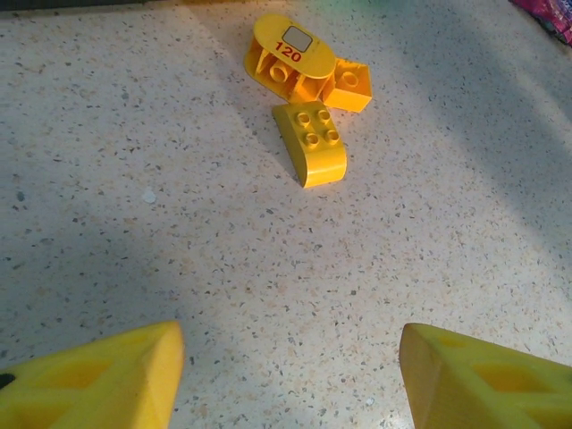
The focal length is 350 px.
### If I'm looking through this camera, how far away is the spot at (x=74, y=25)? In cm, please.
About 22.7 cm.

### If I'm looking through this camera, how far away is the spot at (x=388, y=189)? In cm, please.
About 26.1 cm.

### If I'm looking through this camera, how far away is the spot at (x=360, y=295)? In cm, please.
About 22.3 cm.

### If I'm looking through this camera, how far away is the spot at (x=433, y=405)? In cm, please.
About 7.3 cm.

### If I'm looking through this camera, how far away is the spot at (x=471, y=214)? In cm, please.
About 27.8 cm.

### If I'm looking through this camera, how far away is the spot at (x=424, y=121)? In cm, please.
About 30.0 cm.

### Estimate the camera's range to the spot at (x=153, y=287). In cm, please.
About 18.6 cm.

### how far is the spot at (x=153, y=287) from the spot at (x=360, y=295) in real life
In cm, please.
About 12.5 cm.

